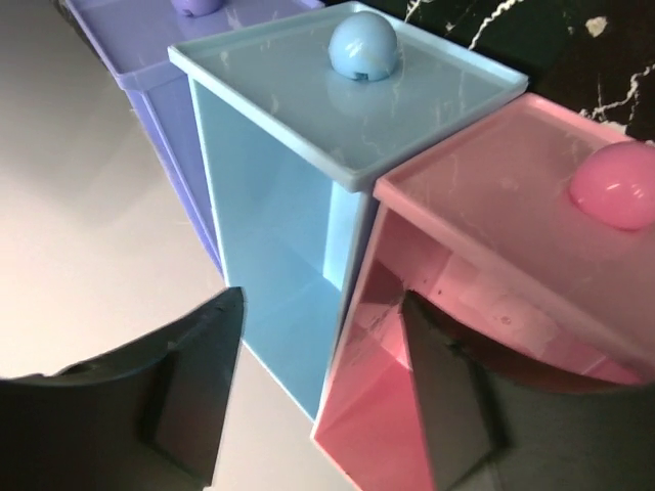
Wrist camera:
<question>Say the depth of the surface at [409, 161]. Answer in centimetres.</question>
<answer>9.1 centimetres</answer>
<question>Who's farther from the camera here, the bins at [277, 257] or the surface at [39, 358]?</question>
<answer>the surface at [39, 358]</answer>
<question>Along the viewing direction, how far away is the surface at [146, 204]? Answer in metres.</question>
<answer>0.453 metres</answer>
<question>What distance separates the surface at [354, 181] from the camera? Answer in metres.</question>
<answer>0.083 metres</answer>
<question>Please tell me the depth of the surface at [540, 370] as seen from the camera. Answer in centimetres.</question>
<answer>7.9 centimetres</answer>
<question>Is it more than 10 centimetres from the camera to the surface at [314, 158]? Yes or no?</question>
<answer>no</answer>
